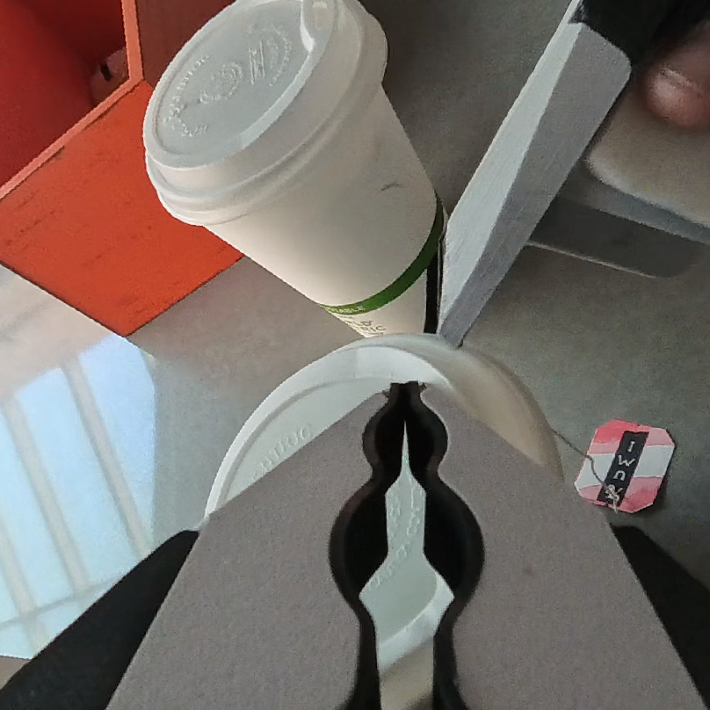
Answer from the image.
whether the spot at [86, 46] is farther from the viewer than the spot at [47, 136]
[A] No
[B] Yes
B
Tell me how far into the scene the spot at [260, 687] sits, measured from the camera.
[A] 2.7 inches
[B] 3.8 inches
A
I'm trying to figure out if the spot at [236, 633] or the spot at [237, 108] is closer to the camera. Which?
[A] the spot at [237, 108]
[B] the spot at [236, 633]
B
